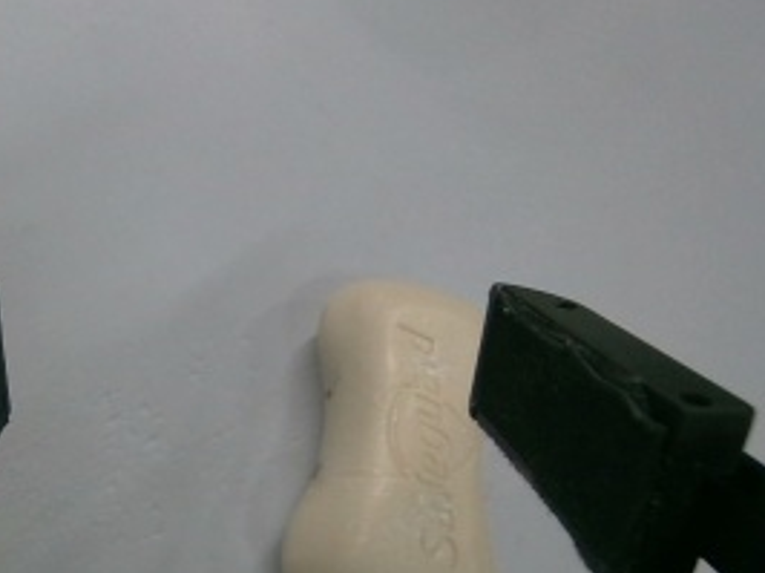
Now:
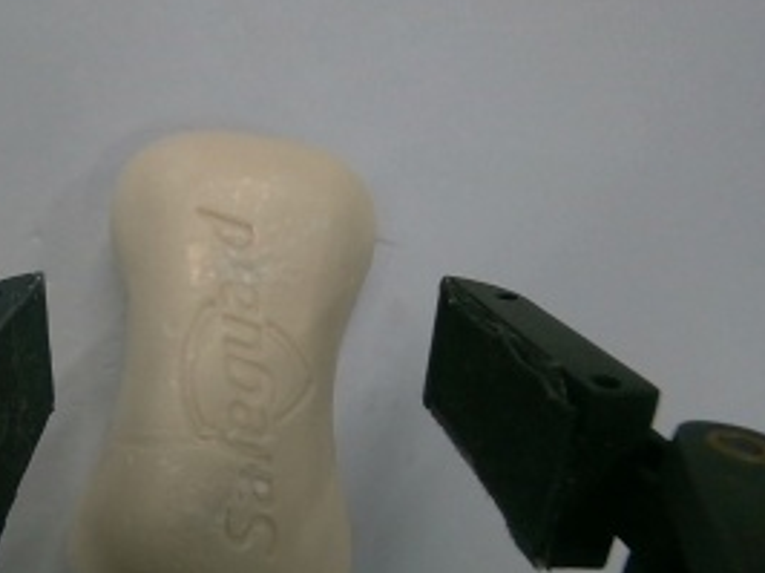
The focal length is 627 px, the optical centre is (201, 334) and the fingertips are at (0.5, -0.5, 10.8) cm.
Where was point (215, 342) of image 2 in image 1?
[411, 411]
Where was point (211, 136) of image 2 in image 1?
[396, 282]
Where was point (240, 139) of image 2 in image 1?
[416, 286]
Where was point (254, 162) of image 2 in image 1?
[431, 300]
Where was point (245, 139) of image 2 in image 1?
[420, 287]
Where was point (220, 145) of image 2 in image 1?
[405, 287]
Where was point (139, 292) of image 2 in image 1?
[351, 375]
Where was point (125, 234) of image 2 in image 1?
[335, 337]
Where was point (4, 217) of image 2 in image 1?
[224, 322]
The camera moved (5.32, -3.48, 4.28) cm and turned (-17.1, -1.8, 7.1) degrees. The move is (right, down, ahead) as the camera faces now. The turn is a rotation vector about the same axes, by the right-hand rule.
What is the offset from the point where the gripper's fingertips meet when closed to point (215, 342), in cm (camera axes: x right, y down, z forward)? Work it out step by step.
Match in image 1: (411, 411)
Lens distortion: small
Without the rotation = (411, 411) rotated by (17.1, 1.8, -7.1) degrees = (433, 194)
Parallax in x = 433 - 215 = 218 px
Pixels from centre = 433 - 201 = 232 px
Depth = (focal length · move right - pixels from centre · move ahead) / parallax = (627 · 5.32 - 232 · 4.28) / 218 = (3335.64 - 992.96) / 218 = 2342.68 / 218 = 10.7 cm
Right of the camera = (x - centre x) · depth / focal length = (215 - 201) · 10.7 / 627 = 0.2 cm
Down from the camera = (y - centre y) · depth / focal length = (342 - 334) · 10.7 / 627 = 0.1 cm
Offset = (right, down, depth) - fingertips = (0.2, 0.1, 10.7) - (0.5, -0.5, 10.8) = (-0.3, 0.6, -0.1) cm
Between the fingers? yes
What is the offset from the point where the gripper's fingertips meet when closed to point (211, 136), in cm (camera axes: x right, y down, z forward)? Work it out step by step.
Match in image 1: (396, 282)
Lens distortion: small
Without the rotation = (396, 282) rotated by (17.1, 1.8, -7.1) degrees = (414, 53)
Parallax in x = 414 - 211 = 203 px
Pixels from centre = 414 - 201 = 213 px
Depth = (focal length · move right - pixels from centre · move ahead) / parallax = (627 · 5.32 - 213 · 4.28) / 203 = (3335.64 - 911.64) / 203 = 2424 / 203 = 11.9 cm
Right of the camera = (x - centre x) · depth / focal length = (211 - 201) · 11.9 / 627 = 0.2 cm
Down from the camera = (y - centre y) · depth / focal length = (136 - 334) · 11.9 / 627 = -3.8 cm
Offset = (right, down, depth) - fingertips = (0.2, -3.8, 11.9) - (0.5, -0.5, 10.8) = (-0.3, -3.3, 1.1) cm
Between the fingers? no
